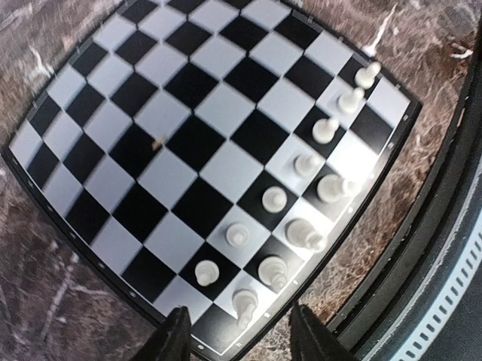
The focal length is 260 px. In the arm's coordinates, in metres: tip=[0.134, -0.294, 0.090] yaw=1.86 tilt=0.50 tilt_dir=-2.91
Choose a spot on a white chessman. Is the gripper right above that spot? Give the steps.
White chessman: at (365, 75)
Spot straight below the gripper: (236, 271)
Error right in the image ≈ 0.105 m
Error up in the image ≈ 0.142 m
Image right, in the arm's axes = (cos(yaw), sin(yaw)) = (cos(1.86), sin(1.86)) = (-0.285, 0.958)
Image up, in the arm's axes = (-sin(yaw), cos(yaw)) = (-0.958, -0.285)
Move = error right * image right + error up * image up = 0.105 * (-0.285, 0.958) + 0.142 * (-0.958, -0.285) = (-0.166, 0.060) m
Goal = tip + move = (0.134, -0.294) + (-0.166, 0.060) = (-0.032, -0.234) m
Length of the move = sqrt((-0.166)^2 + 0.060^2) = 0.177 m
Lined up (within 0.02 m)? 0.177 >= 0.02, so no
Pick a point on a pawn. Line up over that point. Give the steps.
Pawn: at (349, 101)
Spot straight below the gripper: (236, 271)
Error right in the image ≈ 0.088 m
Error up in the image ≈ 0.119 m
Image right, in the arm's axes = (cos(yaw), sin(yaw)) = (cos(1.86), sin(1.86)) = (-0.285, 0.958)
Image up, in the arm's axes = (-sin(yaw), cos(yaw)) = (-0.958, -0.285)
Move = error right * image right + error up * image up = 0.088 * (-0.285, 0.958) + 0.119 * (-0.958, -0.285) = (-0.139, 0.050) m
Goal = tip + move = (0.134, -0.294) + (-0.139, 0.050) = (-0.005, -0.244) m
Length of the move = sqrt((-0.139)^2 + 0.050^2) = 0.148 m
Lined up to begin with (within 0.02 m)? 0.148 >= 0.02, so no
